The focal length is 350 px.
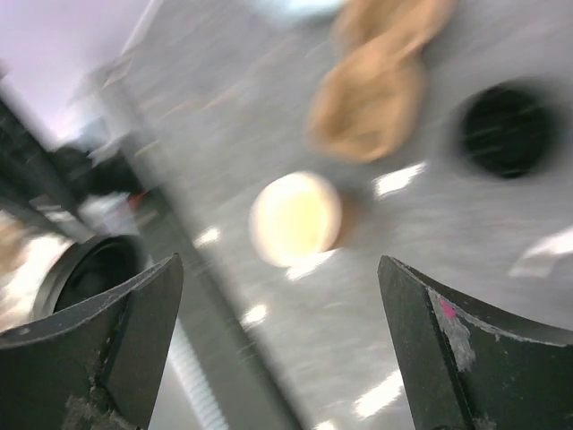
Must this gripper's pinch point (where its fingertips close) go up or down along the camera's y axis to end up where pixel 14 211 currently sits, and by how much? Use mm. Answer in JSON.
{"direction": "up", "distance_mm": 23}

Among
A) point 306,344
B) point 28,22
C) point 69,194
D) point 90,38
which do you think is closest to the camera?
point 69,194

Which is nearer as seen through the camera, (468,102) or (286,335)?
(468,102)

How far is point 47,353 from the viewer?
0.211ft

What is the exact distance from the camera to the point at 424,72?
0.38m

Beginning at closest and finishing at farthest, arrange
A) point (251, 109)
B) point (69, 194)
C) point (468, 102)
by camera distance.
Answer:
point (69, 194) → point (468, 102) → point (251, 109)

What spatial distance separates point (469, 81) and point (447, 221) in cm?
14.4

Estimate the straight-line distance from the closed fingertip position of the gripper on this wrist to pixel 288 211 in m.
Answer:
0.20

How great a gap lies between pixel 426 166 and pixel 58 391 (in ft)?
1.21

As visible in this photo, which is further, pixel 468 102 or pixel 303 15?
pixel 303 15

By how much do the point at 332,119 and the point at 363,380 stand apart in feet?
0.98

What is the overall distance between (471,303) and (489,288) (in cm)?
28.3

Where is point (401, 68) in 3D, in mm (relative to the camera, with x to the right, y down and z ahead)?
(116, -147, 348)

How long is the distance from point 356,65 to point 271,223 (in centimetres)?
19.2

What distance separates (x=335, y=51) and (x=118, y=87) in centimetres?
47.5

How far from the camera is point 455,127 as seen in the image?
0.36m

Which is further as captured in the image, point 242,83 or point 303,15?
point 242,83

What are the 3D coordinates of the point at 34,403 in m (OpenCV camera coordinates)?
(-0.045, 0.034, 0.063)

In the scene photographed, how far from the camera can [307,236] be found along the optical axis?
33.8cm

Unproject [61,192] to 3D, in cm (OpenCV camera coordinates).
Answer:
(-15.0, -1.6, 23.3)

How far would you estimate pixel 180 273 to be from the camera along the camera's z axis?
0.15 m

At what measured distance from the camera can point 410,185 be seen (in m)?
0.38

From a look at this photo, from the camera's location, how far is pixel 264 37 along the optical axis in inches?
19.62

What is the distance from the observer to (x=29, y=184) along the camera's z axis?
22.1cm

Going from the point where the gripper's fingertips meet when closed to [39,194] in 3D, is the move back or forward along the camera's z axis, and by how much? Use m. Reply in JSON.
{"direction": "forward", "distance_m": 0.076}

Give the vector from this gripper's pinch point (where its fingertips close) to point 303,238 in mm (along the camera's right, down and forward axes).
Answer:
(19, 1, 192)

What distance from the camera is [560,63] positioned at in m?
0.31
